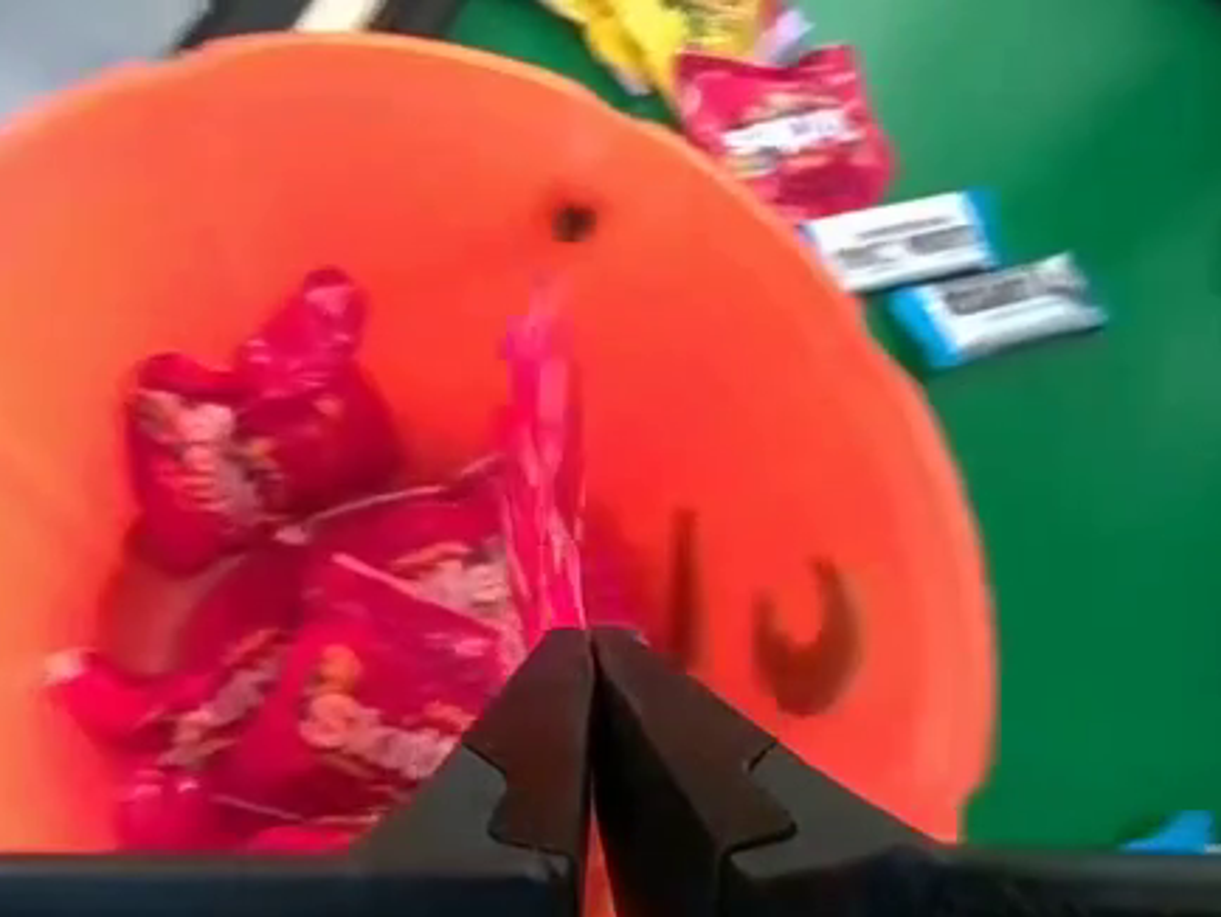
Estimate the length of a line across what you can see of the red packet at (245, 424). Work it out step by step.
Physical size: about 5.9 cm
Edges: (134, 476), (362, 371)
Size in pixels = sqrt((362 - 134)^2 + (476 - 371)^2) = 251 px
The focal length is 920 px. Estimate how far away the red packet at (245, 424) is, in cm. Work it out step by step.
Distance from the camera = focal length * physical size / size in pixels = 920 * 5.9 / 251 = 21.6 cm
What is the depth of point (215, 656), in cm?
21.9
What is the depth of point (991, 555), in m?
0.309
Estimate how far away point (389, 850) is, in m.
0.056
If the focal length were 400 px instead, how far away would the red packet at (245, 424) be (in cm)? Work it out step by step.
Distance from the camera = focal length * physical size / size in pixels = 400 * 5.9 / 251 = 9.4 cm
